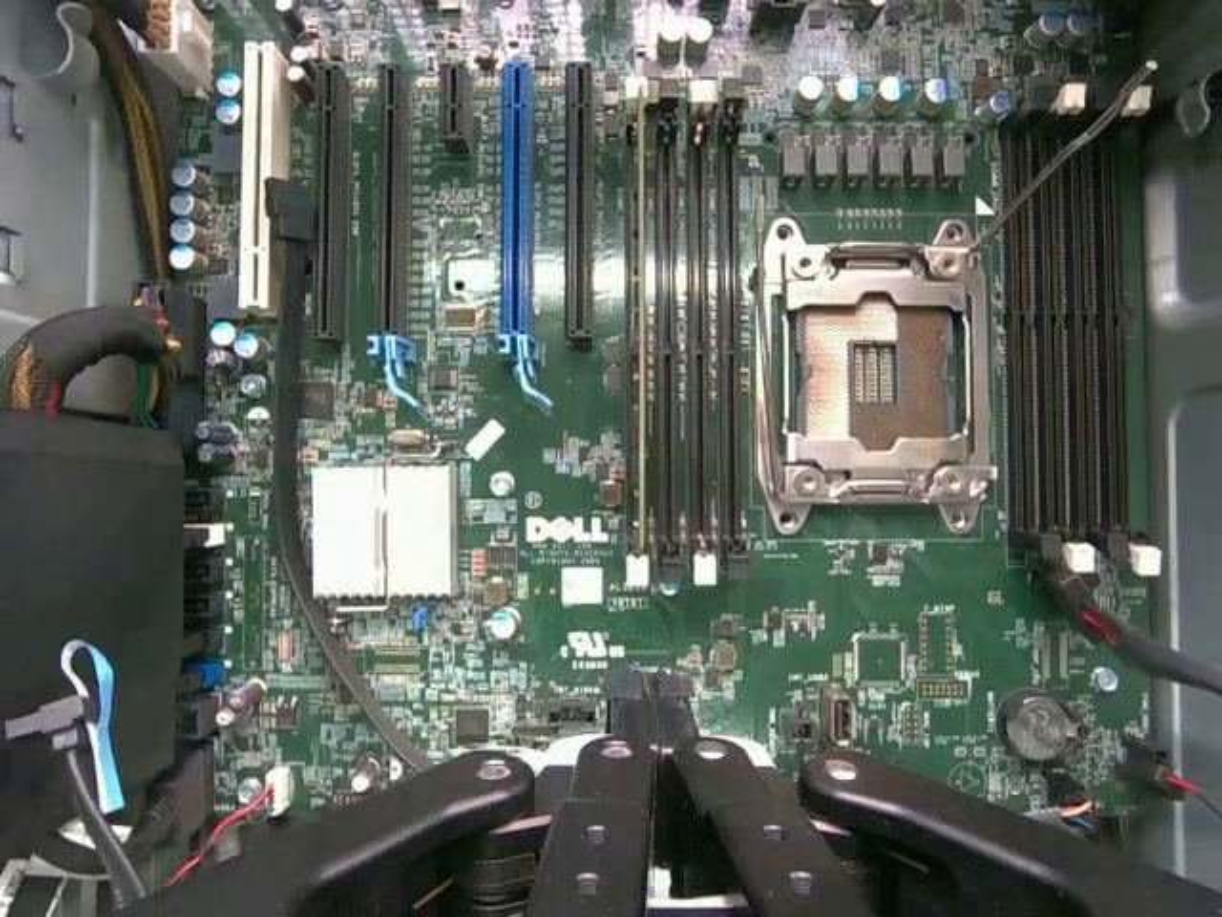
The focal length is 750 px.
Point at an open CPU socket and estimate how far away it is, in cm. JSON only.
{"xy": [879, 375], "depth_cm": 24.5}
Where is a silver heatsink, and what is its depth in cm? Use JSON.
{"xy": [384, 532], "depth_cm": 23.9}
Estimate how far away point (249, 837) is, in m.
0.24
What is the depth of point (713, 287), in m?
0.24
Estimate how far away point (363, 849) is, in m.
0.08
